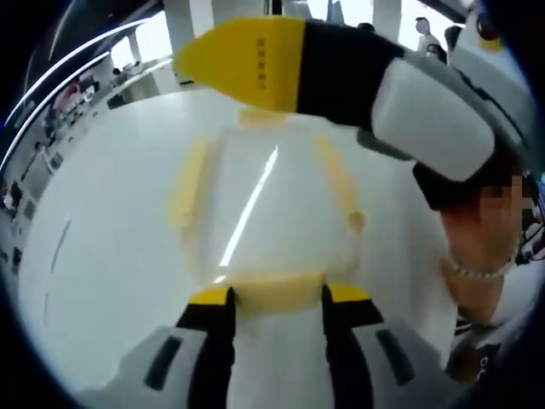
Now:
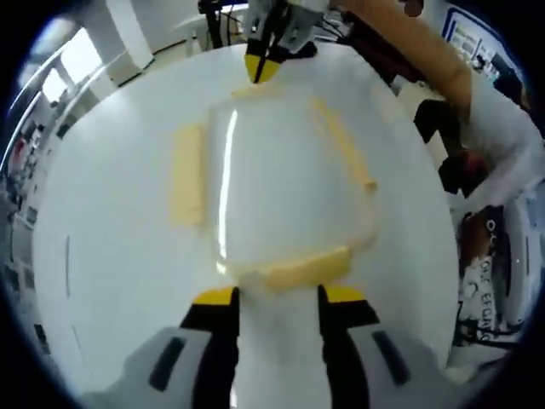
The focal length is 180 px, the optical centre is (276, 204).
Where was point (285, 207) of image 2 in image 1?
[266, 335]
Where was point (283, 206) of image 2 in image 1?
[265, 333]
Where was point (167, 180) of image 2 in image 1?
[161, 242]
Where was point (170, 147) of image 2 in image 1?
[176, 203]
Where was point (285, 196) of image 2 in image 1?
[271, 323]
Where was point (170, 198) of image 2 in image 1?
[158, 265]
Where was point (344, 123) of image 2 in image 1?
[378, 242]
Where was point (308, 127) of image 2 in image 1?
[333, 240]
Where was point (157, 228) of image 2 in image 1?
[138, 286]
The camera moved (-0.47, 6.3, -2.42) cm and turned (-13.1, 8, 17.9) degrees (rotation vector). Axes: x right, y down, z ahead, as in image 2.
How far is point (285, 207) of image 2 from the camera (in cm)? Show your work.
Same point in image 1: (266, 335)
Lens distortion: too large to triangulate
Estimated depth ≈ 14.2 cm
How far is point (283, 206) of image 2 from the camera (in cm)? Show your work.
Same point in image 1: (265, 333)
Lens distortion: too large to triangulate
Estimated depth ≈ 14.2 cm
